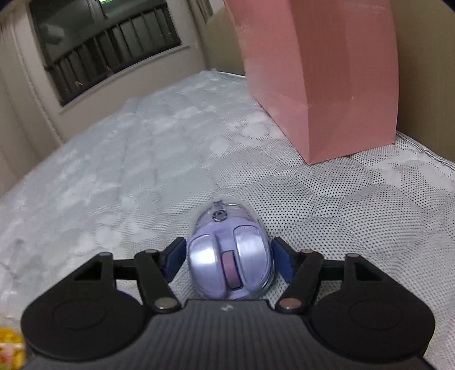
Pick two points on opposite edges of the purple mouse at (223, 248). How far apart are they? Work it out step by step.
Actual size ≈ 4.7 cm
Opposite edges: (187, 251), (269, 245)
Size in the image = √((269 - 187)² + (251 - 245)²) = 82 px
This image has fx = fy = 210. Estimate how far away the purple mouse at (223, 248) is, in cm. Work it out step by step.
Depth = focal length · actual size / size in the image = 210 · 4.7 / 82 = 12.0 cm
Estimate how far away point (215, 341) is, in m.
0.043
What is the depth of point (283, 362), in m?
0.036
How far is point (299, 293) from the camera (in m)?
0.061
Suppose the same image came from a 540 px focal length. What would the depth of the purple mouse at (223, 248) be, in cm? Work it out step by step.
Depth = focal length · actual size / size in the image = 540 · 4.7 / 82 = 31.0 cm
